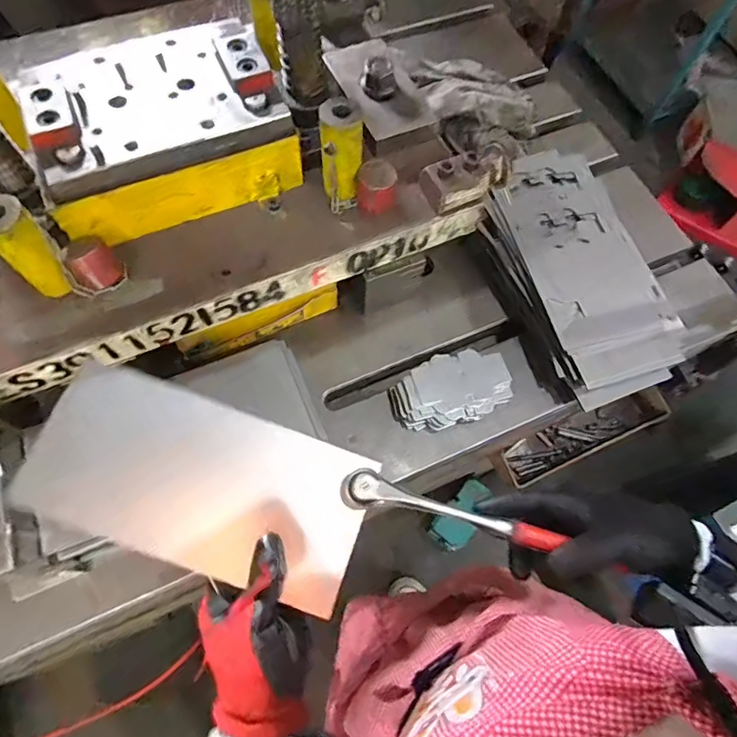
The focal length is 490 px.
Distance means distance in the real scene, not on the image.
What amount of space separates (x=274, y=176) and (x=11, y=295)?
27.6 centimetres

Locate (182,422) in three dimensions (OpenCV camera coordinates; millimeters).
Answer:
(-143, 41, 379)

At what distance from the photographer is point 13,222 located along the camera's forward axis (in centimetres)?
39.7

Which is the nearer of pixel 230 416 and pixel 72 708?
pixel 230 416

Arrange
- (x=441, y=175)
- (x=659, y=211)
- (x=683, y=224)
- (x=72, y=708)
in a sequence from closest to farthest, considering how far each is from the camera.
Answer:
(x=441, y=175), (x=659, y=211), (x=683, y=224), (x=72, y=708)

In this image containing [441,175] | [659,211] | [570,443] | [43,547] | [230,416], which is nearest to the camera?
[230,416]

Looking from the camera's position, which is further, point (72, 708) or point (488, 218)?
point (72, 708)

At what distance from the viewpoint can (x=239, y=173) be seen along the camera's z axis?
1.620ft

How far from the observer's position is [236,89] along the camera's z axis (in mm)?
464

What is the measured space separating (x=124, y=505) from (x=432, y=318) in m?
0.41

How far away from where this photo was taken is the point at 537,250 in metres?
0.60

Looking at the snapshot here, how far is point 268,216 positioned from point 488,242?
280 millimetres

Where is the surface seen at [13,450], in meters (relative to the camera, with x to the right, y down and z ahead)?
(-0.313, 0.072, 0.435)

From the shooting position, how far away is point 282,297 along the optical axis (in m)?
0.52

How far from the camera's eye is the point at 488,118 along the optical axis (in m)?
0.71

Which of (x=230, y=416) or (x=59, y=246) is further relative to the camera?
(x=59, y=246)

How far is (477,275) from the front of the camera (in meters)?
0.66

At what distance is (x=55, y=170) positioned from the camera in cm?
42.6

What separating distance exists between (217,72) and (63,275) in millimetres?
240

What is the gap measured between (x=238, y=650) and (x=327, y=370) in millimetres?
329

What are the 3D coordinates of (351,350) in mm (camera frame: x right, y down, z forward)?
(-22, -23, 613)

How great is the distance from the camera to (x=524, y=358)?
2.010 ft

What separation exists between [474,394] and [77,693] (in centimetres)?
150.6
